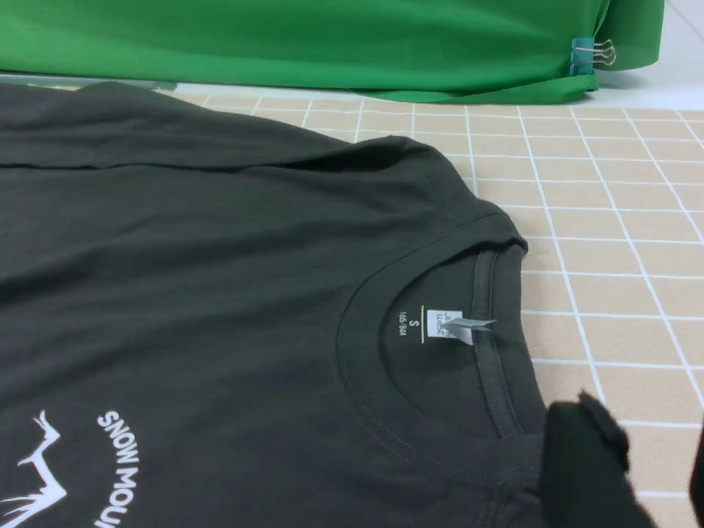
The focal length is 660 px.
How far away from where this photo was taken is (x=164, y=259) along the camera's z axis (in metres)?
0.426

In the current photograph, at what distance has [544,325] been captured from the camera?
379 mm

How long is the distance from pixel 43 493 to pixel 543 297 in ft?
0.921

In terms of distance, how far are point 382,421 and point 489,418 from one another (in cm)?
5.2

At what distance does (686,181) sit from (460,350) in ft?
0.935

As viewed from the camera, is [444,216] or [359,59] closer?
[444,216]

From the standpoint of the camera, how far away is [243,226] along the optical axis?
0.457m

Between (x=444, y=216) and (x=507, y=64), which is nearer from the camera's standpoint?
(x=444, y=216)

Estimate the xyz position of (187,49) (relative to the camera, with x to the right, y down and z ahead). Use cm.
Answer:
(-16.0, -21.0, 67.2)

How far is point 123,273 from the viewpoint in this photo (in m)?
0.415

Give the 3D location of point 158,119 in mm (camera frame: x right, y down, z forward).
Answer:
(-162, -121, 576)

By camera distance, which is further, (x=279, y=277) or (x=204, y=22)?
(x=204, y=22)

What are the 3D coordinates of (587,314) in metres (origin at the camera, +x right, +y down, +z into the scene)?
(0.139, 0.030, 0.386)

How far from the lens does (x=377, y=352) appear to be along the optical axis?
357 millimetres

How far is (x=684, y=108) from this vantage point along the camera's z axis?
0.635 m

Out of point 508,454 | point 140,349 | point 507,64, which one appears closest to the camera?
point 508,454

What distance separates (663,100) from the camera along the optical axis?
653mm

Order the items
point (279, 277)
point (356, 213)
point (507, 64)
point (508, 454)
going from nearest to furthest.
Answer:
point (508, 454)
point (279, 277)
point (356, 213)
point (507, 64)

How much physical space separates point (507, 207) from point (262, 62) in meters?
0.313

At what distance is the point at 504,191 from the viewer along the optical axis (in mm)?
508

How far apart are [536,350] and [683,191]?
9.27 inches

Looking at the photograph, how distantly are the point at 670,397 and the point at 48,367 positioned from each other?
0.318m

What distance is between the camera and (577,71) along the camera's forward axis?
25.95 inches
